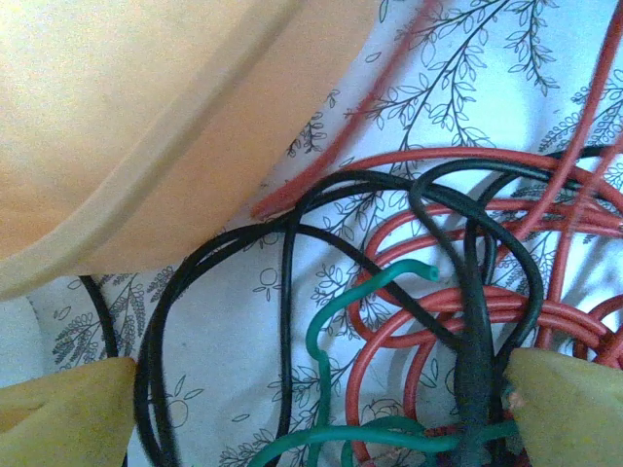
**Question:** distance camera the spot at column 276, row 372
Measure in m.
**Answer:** ~0.116 metres

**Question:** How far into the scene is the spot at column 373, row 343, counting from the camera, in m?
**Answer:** ~0.105 metres

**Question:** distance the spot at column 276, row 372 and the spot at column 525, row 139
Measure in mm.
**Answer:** ~103 millimetres

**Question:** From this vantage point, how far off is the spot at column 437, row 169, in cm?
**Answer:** ~11.2 centimetres

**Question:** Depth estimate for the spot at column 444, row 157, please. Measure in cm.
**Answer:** ~11.6 centimetres

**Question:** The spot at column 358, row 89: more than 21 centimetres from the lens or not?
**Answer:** No

